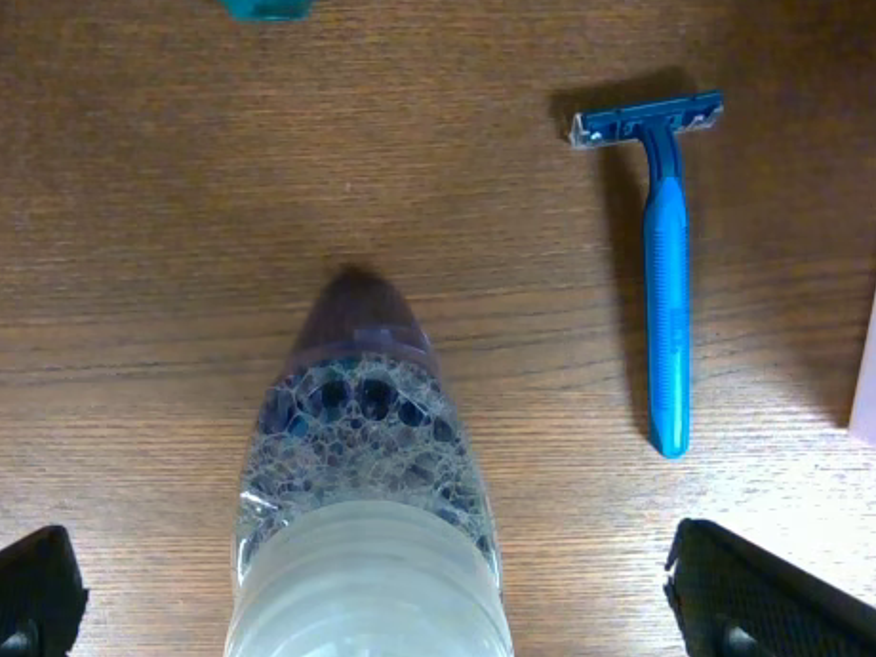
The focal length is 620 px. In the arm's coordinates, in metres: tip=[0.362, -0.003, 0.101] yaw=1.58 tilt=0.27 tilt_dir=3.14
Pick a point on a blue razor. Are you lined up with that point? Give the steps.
Blue razor: at (644, 120)
Where the gripper would land: (375, 557)
Gap right in the image ≈ 0.077 m
Gap up in the image ≈ 0.080 m
Image right, in the arm's axes = (cos(yaw), sin(yaw)) = (cos(1.58), sin(1.58)) = (-0.009, 1.000)
Image up, in the arm's axes = (-sin(yaw), cos(yaw)) = (-1.000, -0.009)
Move = gap right × image right + gap up × image up = 0.077 × (-0.009, 1.000) + 0.080 × (-1.000, -0.009) = (-0.081, 0.076) m
New position = tip + move = (0.362, -0.003) + (-0.081, 0.076) = (0.281, 0.073) m
Distance to move = √((-0.081)² + 0.076²) = 0.111 m
Lined up (within 0.02 m)? 0.111 ≥ 0.02, so no
